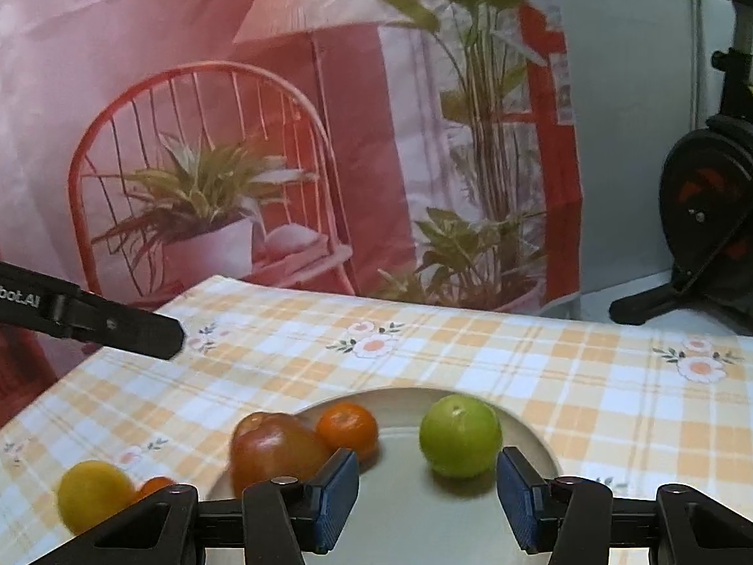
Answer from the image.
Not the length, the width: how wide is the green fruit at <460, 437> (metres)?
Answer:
0.046 m
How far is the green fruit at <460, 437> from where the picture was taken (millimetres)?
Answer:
248 mm
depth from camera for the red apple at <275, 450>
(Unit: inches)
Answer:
9.1 in
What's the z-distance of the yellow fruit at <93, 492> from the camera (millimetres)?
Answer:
230 mm
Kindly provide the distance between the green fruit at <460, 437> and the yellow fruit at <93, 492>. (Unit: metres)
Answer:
0.222 m
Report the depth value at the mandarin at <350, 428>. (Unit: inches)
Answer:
11.0 in
